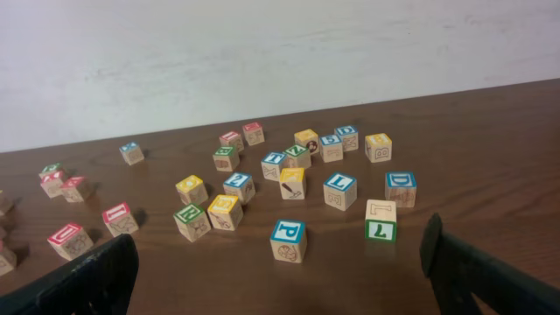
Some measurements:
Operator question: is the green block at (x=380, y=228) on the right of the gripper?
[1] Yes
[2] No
1
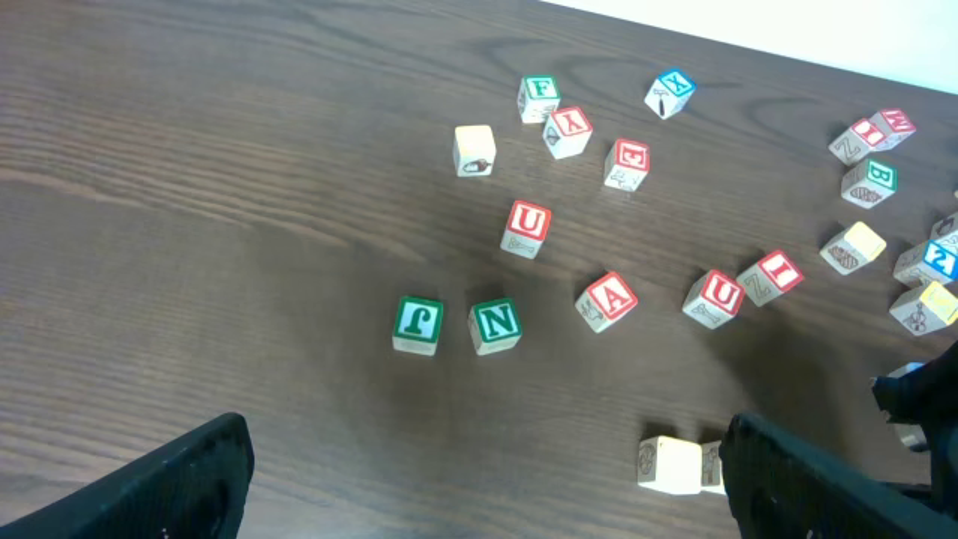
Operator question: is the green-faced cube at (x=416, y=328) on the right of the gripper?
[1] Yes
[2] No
2
